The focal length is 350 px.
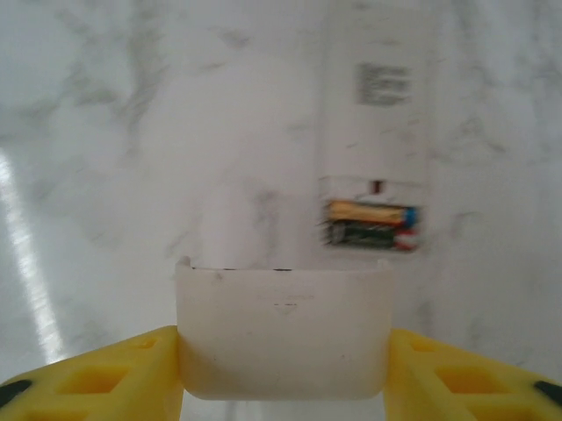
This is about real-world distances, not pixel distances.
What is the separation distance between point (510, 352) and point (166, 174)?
19.6 centimetres

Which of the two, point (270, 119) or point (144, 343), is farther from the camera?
point (270, 119)

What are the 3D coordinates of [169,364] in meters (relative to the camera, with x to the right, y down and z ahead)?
(-0.025, 0.034, 0.078)

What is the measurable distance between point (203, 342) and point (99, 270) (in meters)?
0.095

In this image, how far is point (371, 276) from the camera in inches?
3.13

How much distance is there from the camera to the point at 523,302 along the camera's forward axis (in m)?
0.182

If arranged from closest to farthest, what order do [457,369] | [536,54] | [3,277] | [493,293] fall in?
[457,369]
[3,277]
[493,293]
[536,54]

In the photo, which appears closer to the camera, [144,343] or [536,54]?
[144,343]

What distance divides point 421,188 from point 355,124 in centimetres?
4.4

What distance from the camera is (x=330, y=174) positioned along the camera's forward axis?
0.159m

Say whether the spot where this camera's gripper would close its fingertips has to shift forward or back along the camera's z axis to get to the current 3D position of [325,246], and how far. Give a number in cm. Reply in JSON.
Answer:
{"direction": "forward", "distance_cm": 7.7}

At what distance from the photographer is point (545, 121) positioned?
198 mm

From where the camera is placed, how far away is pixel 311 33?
183mm

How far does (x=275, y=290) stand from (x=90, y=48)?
0.159 m

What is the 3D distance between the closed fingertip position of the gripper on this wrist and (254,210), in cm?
8.4

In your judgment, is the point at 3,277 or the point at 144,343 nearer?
the point at 144,343

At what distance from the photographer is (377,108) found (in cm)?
16.4

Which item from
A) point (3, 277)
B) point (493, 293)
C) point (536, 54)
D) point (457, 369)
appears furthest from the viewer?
point (536, 54)

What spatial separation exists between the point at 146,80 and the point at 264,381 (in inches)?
5.85

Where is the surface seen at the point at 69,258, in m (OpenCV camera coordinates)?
(-0.094, 0.020, 0.152)

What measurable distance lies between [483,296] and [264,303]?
0.149 m

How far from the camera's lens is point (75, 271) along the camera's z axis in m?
0.152

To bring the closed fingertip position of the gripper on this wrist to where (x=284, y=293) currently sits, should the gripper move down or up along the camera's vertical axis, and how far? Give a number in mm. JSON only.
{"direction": "up", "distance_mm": 18}

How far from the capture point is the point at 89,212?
15.6cm

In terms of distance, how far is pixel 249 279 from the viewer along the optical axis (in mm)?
78

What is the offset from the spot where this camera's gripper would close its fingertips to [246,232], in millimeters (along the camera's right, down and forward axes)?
(-17, -27, 72)

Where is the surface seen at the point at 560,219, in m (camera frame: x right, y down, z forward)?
(0.156, 0.004, 0.191)
